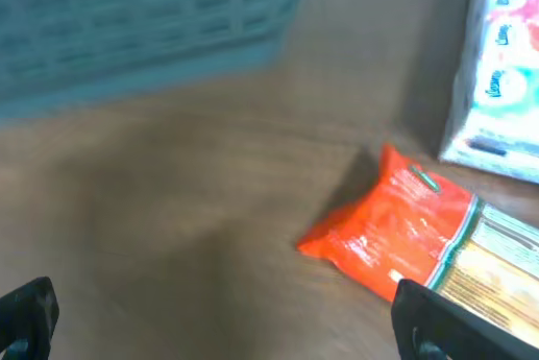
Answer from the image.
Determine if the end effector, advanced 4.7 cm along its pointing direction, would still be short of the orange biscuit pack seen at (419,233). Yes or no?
Yes
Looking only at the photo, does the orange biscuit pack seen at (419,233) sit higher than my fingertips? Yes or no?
Yes
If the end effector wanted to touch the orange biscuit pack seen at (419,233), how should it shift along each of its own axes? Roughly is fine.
10 cm right, 3 cm down, 8 cm forward
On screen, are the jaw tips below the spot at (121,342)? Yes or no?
No
